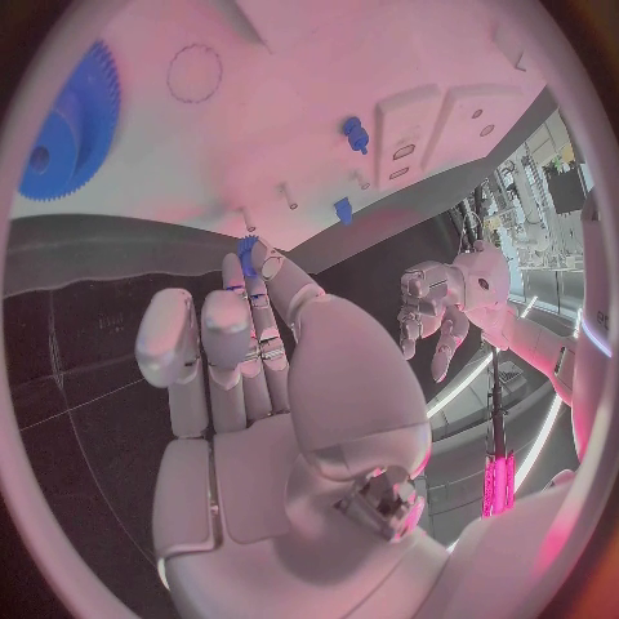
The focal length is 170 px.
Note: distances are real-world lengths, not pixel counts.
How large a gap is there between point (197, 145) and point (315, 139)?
0.076 metres

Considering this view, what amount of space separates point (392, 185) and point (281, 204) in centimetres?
14.7

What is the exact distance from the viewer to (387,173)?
0.154 m

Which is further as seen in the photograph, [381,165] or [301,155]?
[381,165]

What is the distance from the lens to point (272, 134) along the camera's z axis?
8.4cm

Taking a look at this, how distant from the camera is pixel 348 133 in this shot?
0.311 feet

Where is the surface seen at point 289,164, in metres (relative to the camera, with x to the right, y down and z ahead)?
(-0.011, -0.087, 0.114)

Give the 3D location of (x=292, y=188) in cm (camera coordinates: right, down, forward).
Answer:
(-1.1, -8.7, 14.4)

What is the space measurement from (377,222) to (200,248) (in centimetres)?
34.8

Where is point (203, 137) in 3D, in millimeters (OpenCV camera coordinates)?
(-53, -72, 64)

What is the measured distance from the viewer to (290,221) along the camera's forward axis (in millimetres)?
203

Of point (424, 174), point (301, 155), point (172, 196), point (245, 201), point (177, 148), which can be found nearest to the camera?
point (177, 148)

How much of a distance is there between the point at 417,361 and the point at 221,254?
4.045ft

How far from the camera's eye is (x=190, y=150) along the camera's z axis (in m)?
0.067

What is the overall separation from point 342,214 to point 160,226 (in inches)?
7.66

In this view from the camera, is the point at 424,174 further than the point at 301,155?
Yes

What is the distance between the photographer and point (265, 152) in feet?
0.309

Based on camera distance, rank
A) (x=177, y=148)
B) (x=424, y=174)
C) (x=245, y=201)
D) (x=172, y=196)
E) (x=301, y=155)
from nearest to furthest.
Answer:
(x=177, y=148) → (x=172, y=196) → (x=301, y=155) → (x=245, y=201) → (x=424, y=174)

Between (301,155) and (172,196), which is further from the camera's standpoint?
(301,155)

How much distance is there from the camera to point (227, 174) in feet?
0.318

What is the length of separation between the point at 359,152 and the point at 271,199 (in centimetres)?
8.6

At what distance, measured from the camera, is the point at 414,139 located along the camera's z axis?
10.9 centimetres

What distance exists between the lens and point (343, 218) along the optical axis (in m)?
0.202
